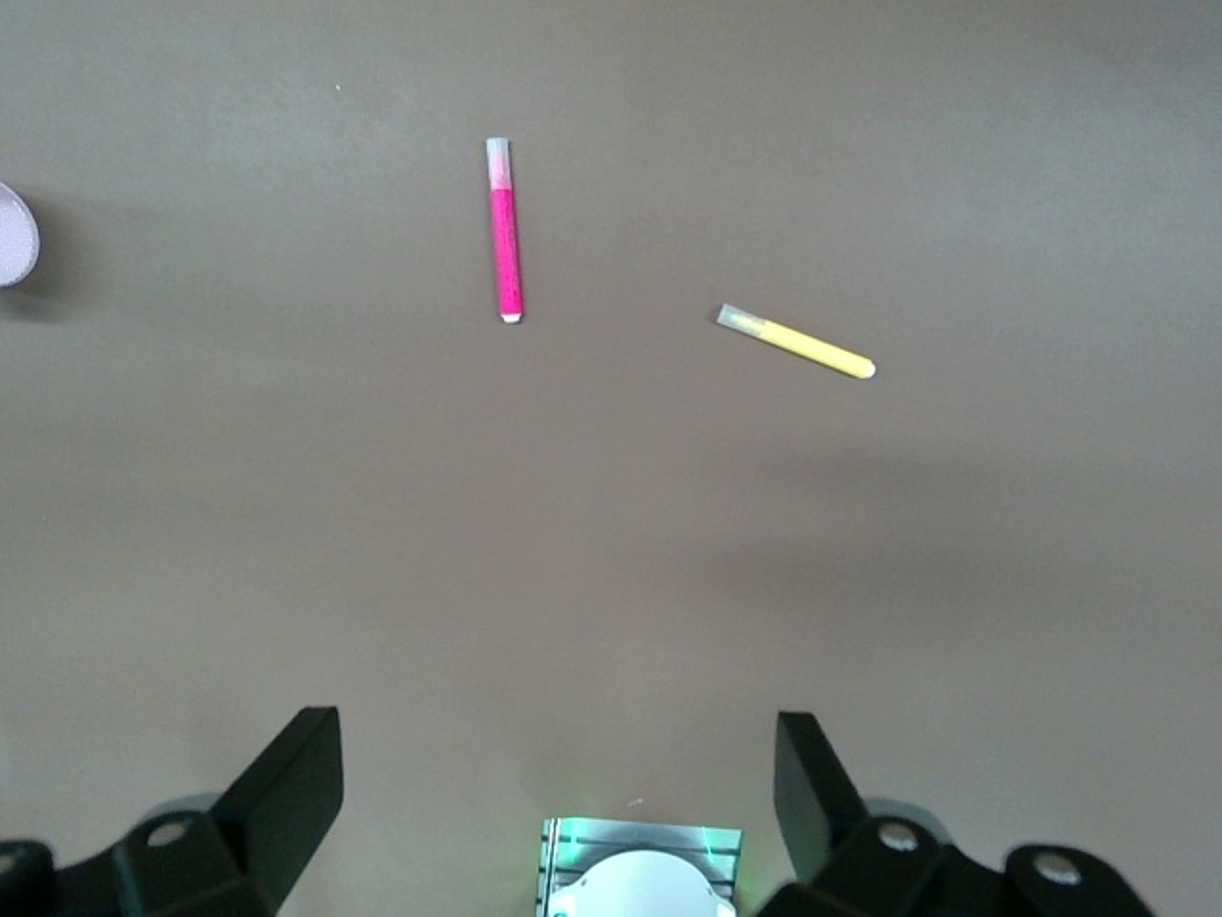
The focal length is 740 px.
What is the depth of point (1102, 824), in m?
0.72
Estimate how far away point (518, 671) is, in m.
0.67
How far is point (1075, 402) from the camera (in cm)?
60.4
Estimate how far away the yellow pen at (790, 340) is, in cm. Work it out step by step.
Physical span ≈ 13.5 cm
Opposite edges: (718, 313), (875, 373)
Span in the image = √((875 - 718)² + (373 - 313)²) = 168 px
Depth = focal length · physical span / span in the image = 740 · 13.5 / 168 = 59.5 cm
